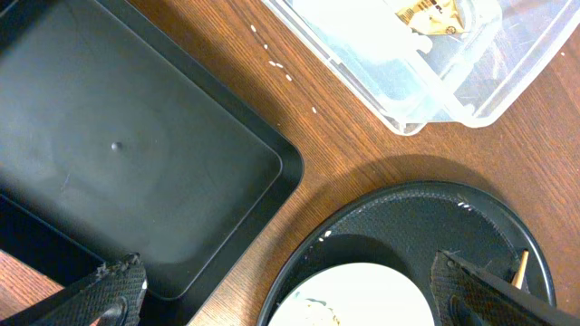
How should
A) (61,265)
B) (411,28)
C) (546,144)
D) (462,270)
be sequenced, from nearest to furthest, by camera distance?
(462,270) → (61,265) → (411,28) → (546,144)

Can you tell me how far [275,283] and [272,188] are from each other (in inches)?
3.43

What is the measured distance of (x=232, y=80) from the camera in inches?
10.58

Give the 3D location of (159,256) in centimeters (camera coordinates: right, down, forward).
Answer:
(-11.6, 8.2, 25.7)

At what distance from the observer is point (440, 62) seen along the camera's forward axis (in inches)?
12.38

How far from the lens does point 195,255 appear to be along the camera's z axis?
10.43 inches

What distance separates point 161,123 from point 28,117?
3.89 inches

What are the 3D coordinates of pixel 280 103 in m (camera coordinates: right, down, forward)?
(-0.010, -0.057, 0.280)

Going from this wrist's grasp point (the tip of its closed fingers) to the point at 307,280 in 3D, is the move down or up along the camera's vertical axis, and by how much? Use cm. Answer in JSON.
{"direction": "down", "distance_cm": 7.8}

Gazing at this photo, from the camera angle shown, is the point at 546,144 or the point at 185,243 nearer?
the point at 185,243

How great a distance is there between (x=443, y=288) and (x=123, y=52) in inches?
10.88

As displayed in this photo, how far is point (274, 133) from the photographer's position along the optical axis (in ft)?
0.84

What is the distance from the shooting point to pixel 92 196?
24.3cm

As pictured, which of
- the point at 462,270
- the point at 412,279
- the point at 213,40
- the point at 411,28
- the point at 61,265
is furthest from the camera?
the point at 412,279

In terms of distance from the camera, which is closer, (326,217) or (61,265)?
(61,265)

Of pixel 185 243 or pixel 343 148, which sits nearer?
pixel 185 243

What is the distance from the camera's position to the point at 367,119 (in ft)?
0.99

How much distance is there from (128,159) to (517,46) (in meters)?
0.35

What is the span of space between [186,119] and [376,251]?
0.23 m

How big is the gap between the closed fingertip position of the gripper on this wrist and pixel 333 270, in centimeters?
20.7

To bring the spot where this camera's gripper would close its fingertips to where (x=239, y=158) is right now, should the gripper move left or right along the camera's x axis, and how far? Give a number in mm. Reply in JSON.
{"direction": "left", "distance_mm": 46}

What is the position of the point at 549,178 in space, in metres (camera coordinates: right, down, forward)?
(0.326, 0.019, 0.367)

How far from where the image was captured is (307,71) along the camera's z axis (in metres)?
0.29

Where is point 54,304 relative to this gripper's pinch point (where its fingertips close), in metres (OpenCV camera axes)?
(-0.050, -0.003, -0.033)

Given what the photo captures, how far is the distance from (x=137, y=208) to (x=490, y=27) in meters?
0.40

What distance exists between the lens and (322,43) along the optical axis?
0.923 ft

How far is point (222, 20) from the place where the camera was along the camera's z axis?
0.869ft
